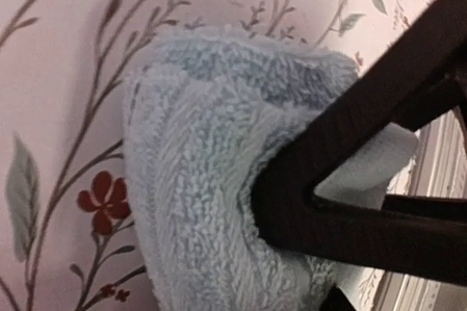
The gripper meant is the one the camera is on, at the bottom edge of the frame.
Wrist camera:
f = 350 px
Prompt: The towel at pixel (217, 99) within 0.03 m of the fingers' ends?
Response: no

